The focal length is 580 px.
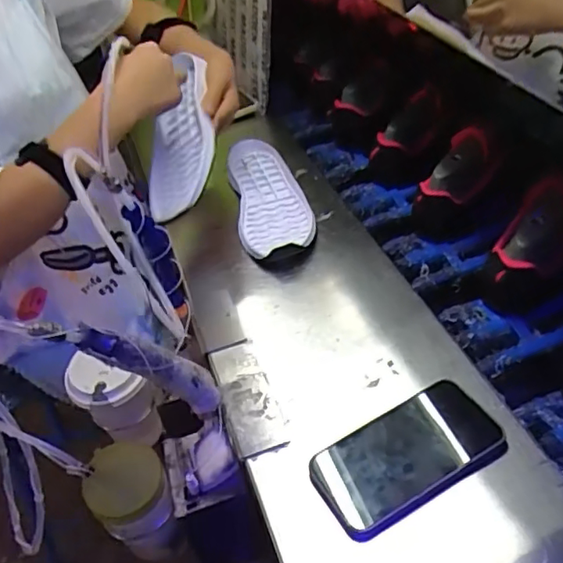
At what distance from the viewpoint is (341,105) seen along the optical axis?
98.9cm

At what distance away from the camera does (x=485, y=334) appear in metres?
0.67

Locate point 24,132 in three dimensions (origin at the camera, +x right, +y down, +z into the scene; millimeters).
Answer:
(-304, -176, 685)

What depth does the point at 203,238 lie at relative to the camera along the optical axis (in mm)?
1040

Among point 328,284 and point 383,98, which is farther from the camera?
point 383,98

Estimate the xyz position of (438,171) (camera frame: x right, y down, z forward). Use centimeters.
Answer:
(20.4, -14.3, 75.3)

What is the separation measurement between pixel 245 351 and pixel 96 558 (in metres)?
0.92

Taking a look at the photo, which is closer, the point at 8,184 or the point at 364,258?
the point at 8,184

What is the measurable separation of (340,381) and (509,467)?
172 millimetres

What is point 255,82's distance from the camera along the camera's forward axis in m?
1.13

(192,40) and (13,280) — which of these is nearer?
(13,280)

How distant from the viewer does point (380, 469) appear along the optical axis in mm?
494

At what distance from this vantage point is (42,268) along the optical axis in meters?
0.75

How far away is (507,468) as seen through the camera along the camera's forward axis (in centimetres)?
50.4

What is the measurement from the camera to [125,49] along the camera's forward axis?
672mm

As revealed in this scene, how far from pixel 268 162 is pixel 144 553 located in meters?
0.59

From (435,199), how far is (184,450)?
0.44 metres

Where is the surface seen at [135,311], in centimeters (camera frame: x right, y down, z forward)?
(-19.8, 4.1, 78.5)

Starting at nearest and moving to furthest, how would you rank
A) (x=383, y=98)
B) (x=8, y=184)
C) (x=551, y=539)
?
(x=551, y=539)
(x=8, y=184)
(x=383, y=98)

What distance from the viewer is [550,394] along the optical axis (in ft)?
1.95

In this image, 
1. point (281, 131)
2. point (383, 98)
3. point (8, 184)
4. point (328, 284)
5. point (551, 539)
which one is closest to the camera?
point (551, 539)

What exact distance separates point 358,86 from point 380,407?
0.58m

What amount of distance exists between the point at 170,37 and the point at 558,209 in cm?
65.6
